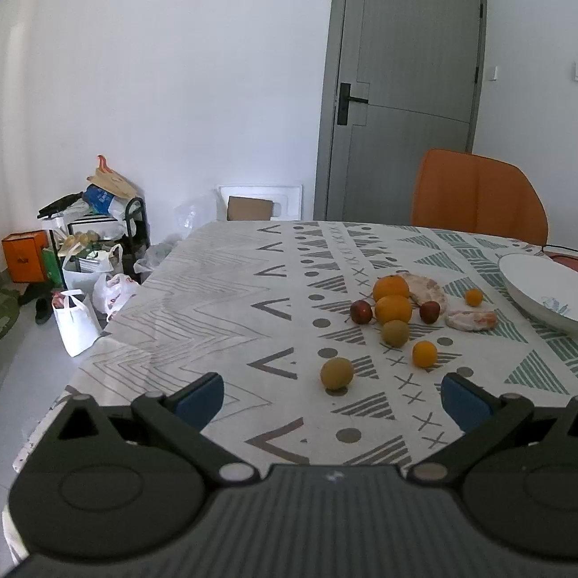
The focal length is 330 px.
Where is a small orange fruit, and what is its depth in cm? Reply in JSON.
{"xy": [425, 352], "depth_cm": 29.5}
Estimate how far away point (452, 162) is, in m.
0.866
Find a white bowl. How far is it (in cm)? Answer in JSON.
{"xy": [558, 295], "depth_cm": 44.3}
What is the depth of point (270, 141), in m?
1.612
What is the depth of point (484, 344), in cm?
33.7
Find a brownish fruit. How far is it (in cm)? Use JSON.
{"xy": [430, 310], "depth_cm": 36.0}
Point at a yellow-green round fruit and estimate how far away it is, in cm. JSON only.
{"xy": [336, 374], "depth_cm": 26.3}
